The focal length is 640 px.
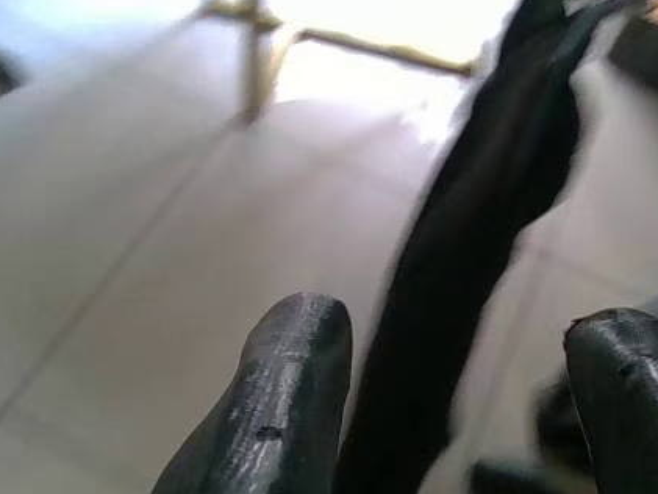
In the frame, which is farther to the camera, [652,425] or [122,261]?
[122,261]

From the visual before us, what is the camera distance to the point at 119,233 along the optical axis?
3.292 ft

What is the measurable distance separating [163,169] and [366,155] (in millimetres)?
329

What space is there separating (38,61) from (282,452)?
124.5 cm

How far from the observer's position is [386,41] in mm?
1239

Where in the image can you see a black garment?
[472, 238]

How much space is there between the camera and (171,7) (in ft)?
4.10

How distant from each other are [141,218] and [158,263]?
0.274 feet

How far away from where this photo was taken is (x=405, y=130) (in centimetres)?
113.5

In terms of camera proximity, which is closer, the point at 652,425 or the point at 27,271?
the point at 652,425

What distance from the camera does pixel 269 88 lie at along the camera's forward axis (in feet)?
3.82

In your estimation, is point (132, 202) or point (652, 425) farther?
point (132, 202)

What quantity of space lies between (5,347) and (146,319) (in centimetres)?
18.5

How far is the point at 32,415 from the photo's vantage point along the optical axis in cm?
88.1

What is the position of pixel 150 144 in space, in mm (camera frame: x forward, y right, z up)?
(1086, -283, 163)

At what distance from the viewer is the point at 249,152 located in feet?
3.57

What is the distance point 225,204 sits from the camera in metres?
1.04

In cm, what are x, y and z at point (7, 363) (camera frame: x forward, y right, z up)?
(91.3, -42.9, -15.9)
